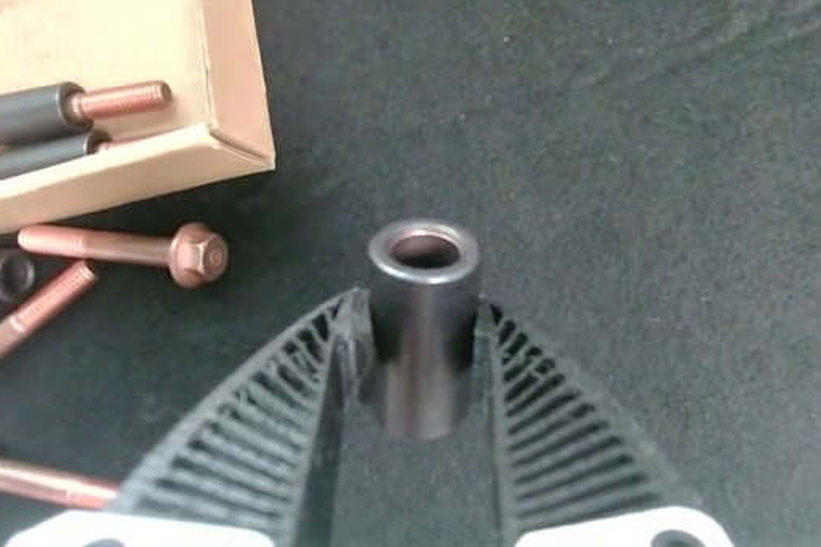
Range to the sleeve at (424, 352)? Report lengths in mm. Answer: 126mm
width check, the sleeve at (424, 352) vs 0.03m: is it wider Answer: no
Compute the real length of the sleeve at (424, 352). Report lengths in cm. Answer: 4.1cm
